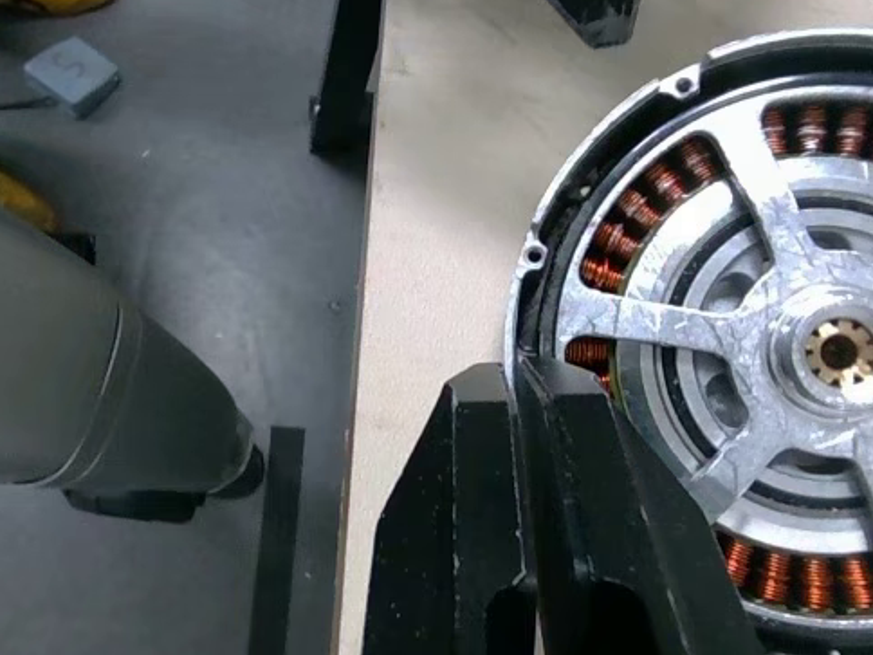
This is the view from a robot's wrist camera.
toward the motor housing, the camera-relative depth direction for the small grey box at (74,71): closer
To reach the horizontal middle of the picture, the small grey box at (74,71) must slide right.
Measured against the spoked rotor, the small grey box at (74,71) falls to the left in the image.
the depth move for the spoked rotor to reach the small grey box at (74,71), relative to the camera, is farther
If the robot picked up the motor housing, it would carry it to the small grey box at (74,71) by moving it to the left in the frame.
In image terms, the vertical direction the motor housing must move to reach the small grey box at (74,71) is up.
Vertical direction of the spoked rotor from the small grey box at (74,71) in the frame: down
